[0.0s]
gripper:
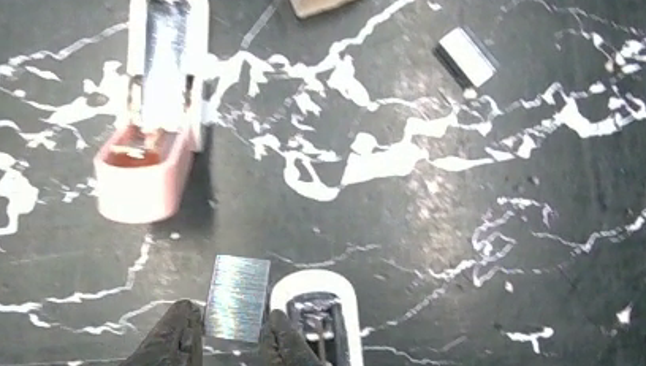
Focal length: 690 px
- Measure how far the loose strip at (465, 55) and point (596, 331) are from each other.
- 11.1 centimetres
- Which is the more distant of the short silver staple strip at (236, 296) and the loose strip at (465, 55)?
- the loose strip
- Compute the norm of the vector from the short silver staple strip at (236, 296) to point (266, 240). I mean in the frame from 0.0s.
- 10.2 centimetres
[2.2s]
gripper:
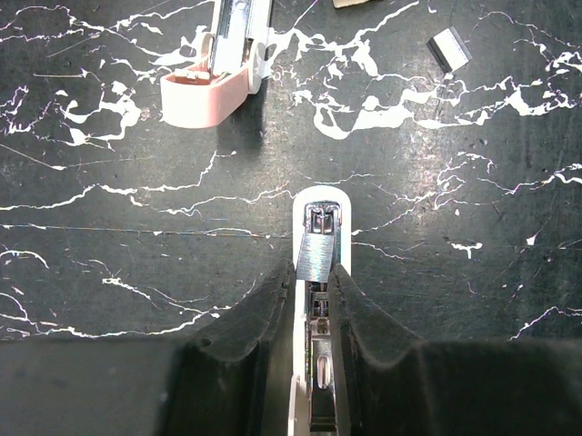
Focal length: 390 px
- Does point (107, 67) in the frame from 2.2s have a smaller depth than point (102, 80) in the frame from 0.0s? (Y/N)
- Y
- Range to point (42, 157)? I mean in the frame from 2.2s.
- 21.8 centimetres
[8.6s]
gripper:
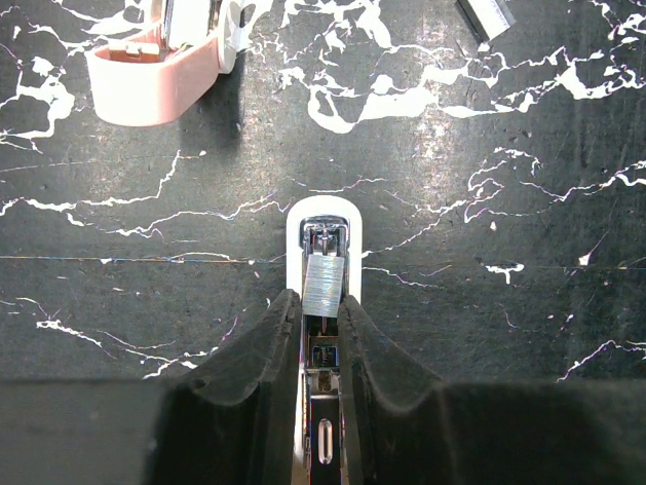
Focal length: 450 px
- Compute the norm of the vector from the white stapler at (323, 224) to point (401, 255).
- 3.9 centimetres
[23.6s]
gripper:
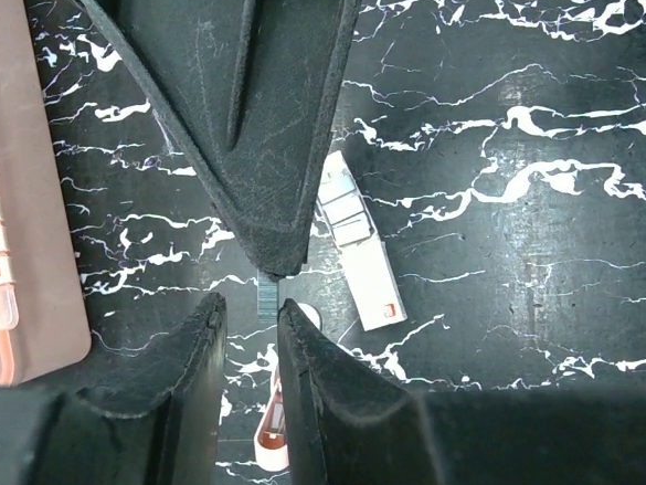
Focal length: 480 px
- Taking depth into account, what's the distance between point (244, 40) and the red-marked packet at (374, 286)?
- 23.0 centimetres
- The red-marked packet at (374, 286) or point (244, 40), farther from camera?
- the red-marked packet at (374, 286)
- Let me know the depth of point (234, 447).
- 34.2 centimetres
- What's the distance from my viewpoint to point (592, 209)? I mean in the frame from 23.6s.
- 32.5 centimetres
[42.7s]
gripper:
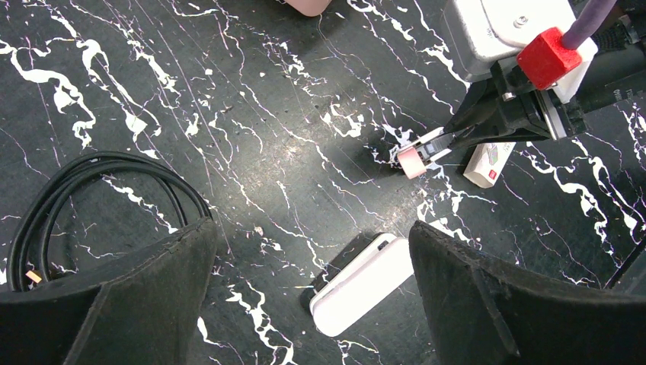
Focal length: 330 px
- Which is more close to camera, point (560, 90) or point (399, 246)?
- point (560, 90)
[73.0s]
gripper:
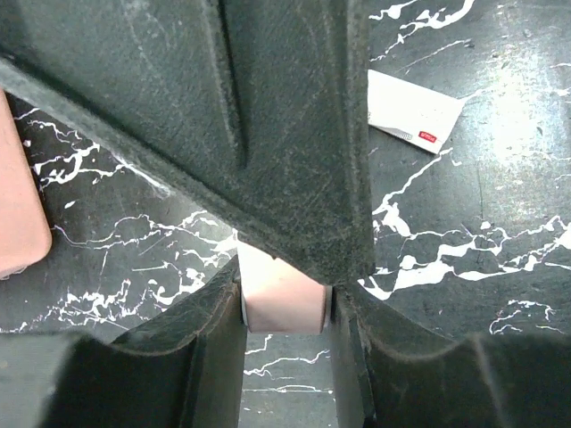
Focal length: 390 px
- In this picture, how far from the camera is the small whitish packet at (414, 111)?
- 17.8 centimetres
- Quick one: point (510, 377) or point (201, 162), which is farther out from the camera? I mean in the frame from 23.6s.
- point (510, 377)
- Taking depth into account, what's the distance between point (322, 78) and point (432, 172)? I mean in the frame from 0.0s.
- 5.3 centimetres
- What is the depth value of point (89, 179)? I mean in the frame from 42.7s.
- 27.7 centimetres
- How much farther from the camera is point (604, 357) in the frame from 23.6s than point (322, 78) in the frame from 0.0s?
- 5.8 centimetres
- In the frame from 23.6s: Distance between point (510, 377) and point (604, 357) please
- 5.5 centimetres
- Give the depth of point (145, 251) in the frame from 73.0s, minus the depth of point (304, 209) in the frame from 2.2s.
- 5.9 centimetres
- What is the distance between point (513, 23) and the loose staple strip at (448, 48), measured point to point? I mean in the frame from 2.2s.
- 3.7 centimetres
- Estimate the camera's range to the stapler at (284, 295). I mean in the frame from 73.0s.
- 11.4 centimetres
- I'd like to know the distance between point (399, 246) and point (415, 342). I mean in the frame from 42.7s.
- 11.5 centimetres
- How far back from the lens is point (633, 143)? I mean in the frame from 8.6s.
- 18.3 centimetres
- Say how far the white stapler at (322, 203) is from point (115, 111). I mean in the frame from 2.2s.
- 12.1 centimetres
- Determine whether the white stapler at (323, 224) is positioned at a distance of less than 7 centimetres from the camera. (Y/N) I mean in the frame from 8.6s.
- N
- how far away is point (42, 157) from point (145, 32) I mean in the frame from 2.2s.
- 8.6 centimetres
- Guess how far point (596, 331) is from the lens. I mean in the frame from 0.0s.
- 25.6 centimetres
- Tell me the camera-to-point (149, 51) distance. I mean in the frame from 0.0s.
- 23.8 centimetres
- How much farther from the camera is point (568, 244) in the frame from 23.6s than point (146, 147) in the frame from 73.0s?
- 26.1 centimetres
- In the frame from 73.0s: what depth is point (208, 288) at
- 10.8 centimetres
